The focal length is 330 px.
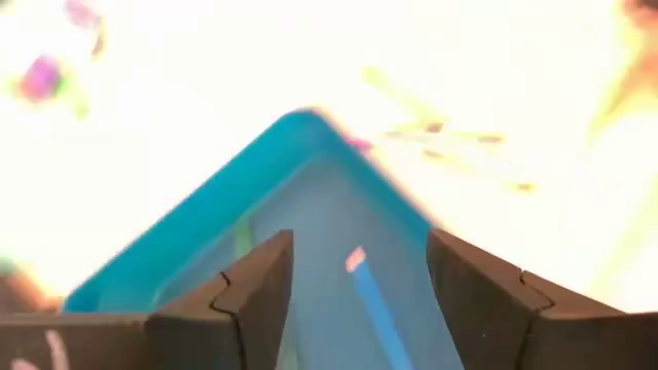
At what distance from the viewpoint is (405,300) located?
225 mm

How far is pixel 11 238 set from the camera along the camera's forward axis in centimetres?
25.4

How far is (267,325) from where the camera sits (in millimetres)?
76

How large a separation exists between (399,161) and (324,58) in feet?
0.357

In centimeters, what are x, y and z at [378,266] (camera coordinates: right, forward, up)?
(3.3, 23.2, -5.5)

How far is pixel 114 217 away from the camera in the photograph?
253mm

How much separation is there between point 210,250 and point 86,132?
5.92 inches

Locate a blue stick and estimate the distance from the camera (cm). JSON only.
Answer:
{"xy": [379, 307], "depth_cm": 22.5}

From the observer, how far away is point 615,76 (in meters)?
0.256

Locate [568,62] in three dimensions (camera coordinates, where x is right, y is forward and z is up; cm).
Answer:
(18.8, 26.2, 10.0)

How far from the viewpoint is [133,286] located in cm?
22.2

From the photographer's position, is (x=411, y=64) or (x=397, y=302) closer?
(x=397, y=302)

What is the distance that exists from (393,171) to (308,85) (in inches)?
3.87

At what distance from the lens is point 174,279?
0.781ft

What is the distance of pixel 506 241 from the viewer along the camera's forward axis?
231 mm

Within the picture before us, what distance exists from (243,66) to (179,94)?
0.190ft

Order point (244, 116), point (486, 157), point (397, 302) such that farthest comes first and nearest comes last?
point (244, 116) → point (486, 157) → point (397, 302)

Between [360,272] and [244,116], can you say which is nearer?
[360,272]
